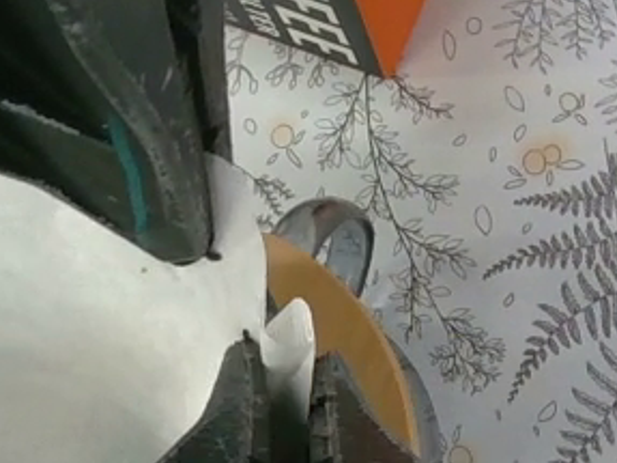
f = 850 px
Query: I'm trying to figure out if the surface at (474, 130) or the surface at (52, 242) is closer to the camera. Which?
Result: the surface at (52, 242)
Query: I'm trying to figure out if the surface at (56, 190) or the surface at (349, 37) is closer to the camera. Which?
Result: the surface at (56, 190)
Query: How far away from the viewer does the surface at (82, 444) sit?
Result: 17cm
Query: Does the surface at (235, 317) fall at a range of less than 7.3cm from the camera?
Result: no
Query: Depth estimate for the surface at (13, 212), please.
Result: 16cm
